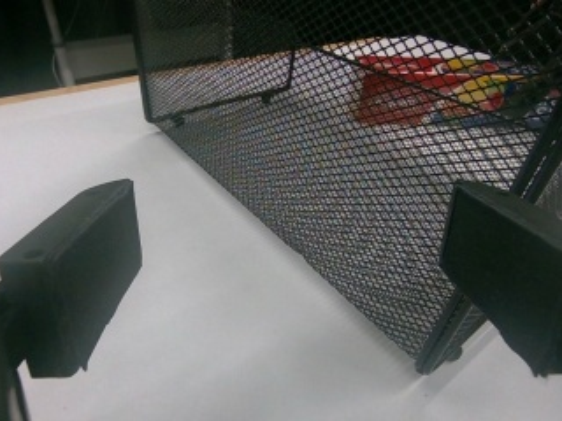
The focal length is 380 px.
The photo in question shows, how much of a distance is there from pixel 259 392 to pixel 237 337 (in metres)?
0.03

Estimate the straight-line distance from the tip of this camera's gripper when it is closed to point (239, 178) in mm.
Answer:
175

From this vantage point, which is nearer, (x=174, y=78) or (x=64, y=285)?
(x=64, y=285)

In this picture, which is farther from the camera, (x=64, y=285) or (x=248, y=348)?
(x=248, y=348)

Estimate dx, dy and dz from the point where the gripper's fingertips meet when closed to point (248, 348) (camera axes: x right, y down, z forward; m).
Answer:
(-0.017, 0.074, 0.083)

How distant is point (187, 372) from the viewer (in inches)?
7.01

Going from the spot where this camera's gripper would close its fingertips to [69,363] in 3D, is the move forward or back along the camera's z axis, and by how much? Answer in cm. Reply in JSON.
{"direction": "back", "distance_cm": 3.8}

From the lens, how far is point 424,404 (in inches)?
6.89

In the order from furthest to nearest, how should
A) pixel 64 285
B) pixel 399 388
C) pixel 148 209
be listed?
pixel 148 209 > pixel 399 388 > pixel 64 285

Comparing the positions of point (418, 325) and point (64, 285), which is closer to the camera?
point (64, 285)

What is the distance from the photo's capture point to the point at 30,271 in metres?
0.06

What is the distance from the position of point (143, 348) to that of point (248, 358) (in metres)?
0.05

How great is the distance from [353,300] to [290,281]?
0.124ft

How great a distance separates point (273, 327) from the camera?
7.93 inches

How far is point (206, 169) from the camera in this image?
12.30 inches

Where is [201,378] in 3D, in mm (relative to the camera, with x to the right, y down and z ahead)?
(-38, 78, 177)

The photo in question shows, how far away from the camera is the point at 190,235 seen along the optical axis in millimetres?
254

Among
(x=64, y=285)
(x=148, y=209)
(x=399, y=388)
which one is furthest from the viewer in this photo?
(x=148, y=209)

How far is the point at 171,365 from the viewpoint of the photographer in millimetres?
180

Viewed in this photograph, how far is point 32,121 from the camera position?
0.37 m

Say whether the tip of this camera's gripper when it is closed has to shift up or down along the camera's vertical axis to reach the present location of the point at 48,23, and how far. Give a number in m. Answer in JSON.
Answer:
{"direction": "up", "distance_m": 0.771}

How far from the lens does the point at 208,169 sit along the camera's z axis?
1.018 feet

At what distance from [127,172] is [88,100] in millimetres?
165

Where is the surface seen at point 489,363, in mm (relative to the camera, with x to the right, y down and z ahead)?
(105, 77, 194)

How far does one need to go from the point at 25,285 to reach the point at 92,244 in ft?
0.05

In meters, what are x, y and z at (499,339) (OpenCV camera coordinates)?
(0.117, 0.069, 0.207)

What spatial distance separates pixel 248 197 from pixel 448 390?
6.62 inches
